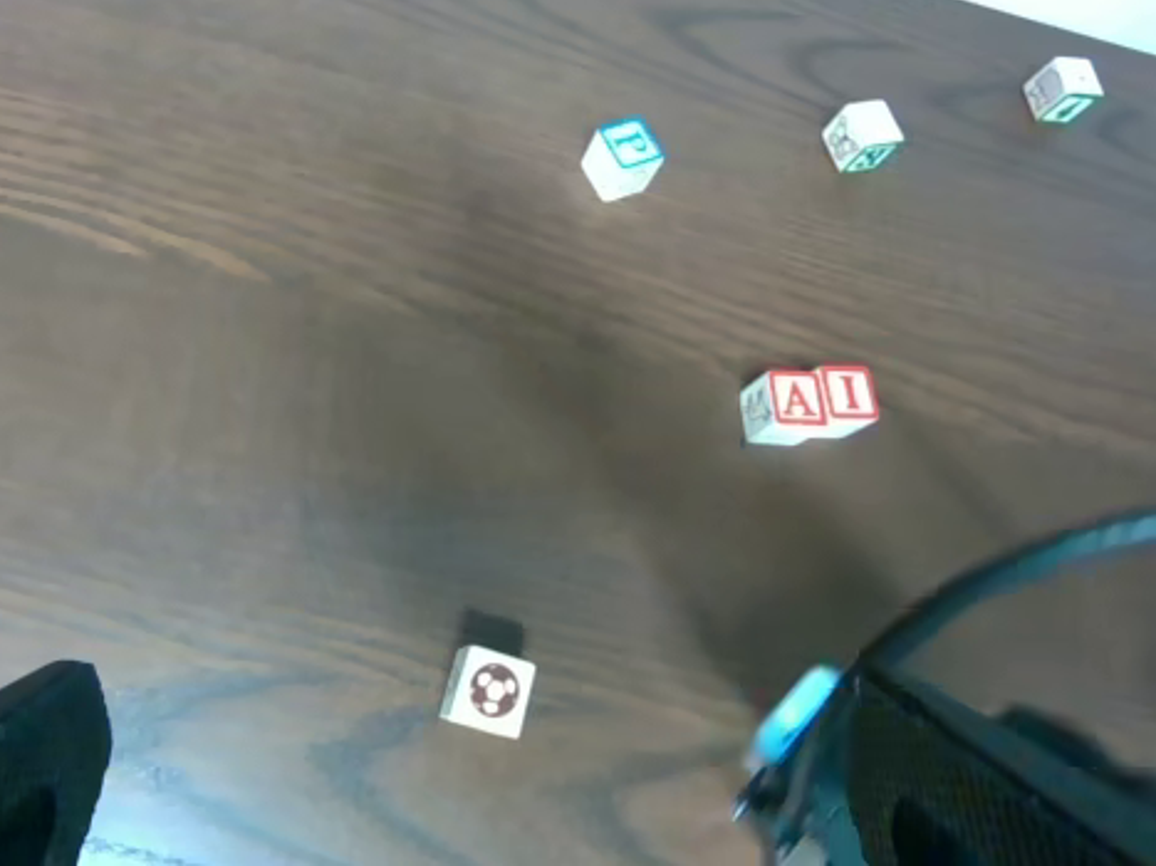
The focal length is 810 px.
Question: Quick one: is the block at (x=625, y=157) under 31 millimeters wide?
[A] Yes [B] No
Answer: [B]

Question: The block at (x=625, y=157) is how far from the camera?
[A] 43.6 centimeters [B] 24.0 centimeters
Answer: [A]

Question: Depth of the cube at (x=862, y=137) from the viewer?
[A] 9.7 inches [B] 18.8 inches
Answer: [B]

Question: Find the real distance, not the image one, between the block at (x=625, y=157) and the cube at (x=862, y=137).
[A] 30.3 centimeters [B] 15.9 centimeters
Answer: [B]

